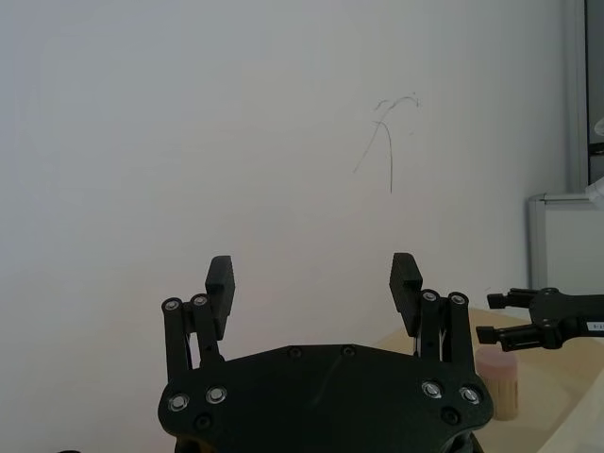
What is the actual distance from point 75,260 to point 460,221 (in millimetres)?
636

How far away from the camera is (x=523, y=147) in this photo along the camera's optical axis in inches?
34.33

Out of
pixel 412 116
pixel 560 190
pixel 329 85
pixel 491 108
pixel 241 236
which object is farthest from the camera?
pixel 560 190

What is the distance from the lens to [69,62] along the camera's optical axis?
11.92 inches

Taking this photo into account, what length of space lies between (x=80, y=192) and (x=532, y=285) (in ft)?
3.370

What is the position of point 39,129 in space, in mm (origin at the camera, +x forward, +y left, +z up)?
(294, 209, 78)

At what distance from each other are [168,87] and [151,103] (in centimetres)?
2.4

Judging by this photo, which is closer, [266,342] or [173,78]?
[173,78]

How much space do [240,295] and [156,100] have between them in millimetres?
222

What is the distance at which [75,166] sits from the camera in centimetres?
31.1

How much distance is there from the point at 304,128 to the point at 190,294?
9.39 inches

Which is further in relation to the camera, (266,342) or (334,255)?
(334,255)

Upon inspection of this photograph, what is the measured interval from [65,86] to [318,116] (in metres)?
0.277

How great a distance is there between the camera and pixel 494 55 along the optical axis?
2.481 feet

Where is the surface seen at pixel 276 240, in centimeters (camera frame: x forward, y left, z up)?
(45.0, 2.9, -1.5)

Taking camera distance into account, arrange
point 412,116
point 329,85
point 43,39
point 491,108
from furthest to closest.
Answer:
point 491,108 > point 412,116 > point 329,85 > point 43,39

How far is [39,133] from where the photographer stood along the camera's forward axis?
0.294 metres

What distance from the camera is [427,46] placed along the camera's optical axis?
61.2 centimetres

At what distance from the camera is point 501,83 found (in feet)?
2.566

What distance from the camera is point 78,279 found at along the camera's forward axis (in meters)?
0.320

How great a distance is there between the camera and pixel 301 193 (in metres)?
0.467

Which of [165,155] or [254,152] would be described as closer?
[165,155]

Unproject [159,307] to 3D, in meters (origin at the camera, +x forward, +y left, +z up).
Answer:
(0.367, 0.141, -0.079)
